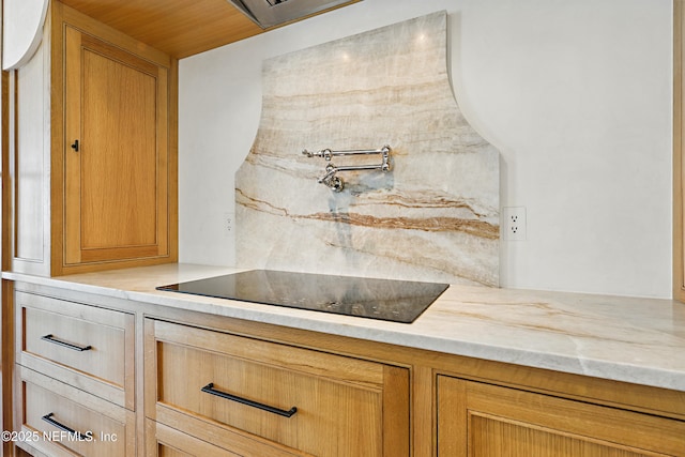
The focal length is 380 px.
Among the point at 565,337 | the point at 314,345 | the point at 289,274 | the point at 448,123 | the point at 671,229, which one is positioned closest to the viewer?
the point at 565,337

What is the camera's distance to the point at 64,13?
1.54m

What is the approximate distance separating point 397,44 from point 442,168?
0.50 meters

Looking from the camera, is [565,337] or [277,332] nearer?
[565,337]

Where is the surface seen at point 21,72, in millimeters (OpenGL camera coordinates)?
(-1361, 664, -1626)

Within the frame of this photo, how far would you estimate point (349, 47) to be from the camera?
1.51 m

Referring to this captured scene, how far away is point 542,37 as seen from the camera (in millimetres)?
1220

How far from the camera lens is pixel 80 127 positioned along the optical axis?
161 centimetres

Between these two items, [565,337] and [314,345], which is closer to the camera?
[565,337]

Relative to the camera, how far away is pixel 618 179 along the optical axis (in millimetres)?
1127

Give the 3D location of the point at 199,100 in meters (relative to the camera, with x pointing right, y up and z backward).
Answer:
(-0.73, 0.65, -1.95)

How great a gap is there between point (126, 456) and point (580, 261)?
157 centimetres

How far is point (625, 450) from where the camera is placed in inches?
25.0

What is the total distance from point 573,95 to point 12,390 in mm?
2445

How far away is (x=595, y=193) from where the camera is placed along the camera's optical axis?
1153 millimetres

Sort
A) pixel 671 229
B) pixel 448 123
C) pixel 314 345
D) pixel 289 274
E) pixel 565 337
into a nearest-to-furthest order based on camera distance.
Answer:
pixel 565 337
pixel 314 345
pixel 671 229
pixel 448 123
pixel 289 274

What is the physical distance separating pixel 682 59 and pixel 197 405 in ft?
5.31

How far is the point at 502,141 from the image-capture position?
1274mm

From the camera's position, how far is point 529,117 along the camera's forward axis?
1.24 metres

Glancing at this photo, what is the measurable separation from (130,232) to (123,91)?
2.16 feet

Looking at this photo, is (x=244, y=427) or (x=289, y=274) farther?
(x=289, y=274)

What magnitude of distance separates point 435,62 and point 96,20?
145cm

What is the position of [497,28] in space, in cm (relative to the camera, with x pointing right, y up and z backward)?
(52, 67, -128)
